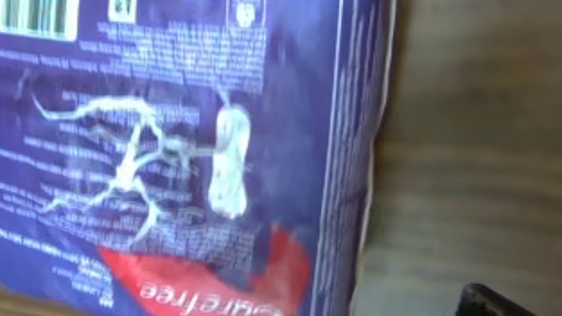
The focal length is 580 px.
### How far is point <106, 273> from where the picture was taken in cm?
17.8 cm.

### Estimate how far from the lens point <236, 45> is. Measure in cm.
14.5 cm.

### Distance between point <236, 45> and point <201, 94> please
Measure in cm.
1.6 cm.

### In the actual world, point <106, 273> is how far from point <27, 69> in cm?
6.7 cm.

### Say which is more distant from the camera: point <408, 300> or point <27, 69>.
Point <408, 300>.

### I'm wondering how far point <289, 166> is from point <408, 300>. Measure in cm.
8.8 cm.

